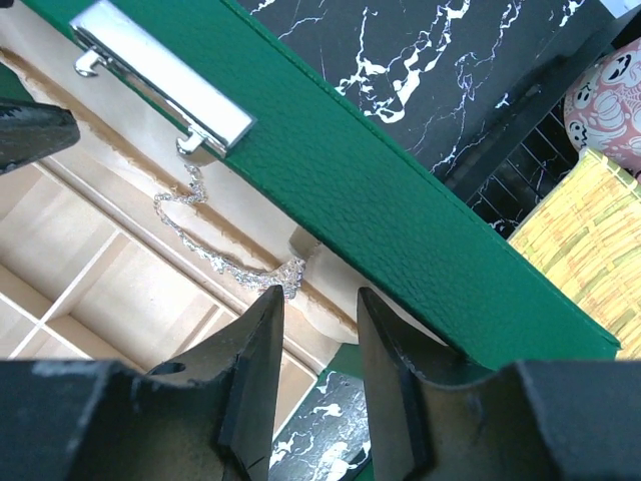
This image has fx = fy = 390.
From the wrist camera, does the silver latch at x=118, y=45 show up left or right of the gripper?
Left.
